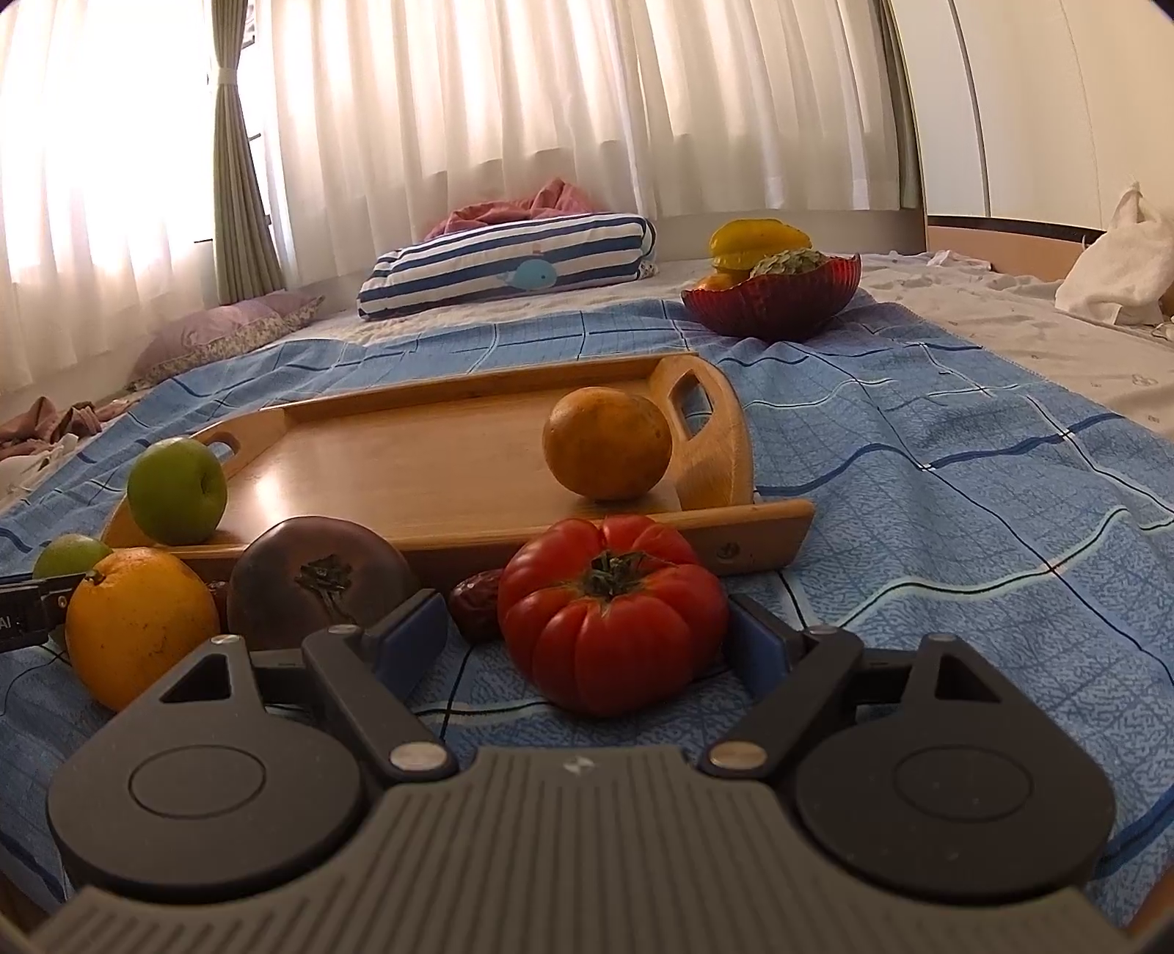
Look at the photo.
Operator: Can you tell me which is farther away, the wooden tray or the orange fruit near <605, 439>?
Robot: the wooden tray
Operator: Can you tell me which is farther away, the red tomato or the striped whale cushion?
Robot: the striped whale cushion
Operator: Tell me how wide the red tomato is. I need it in inches.
Robot: about 2.1 inches
Operator: What's the z-distance of the red bowl from the camera? I need it in inches.
Robot: about 20.5 inches
Operator: Is the width of the orange fruit near <605, 439> above 4 inches?
Robot: no
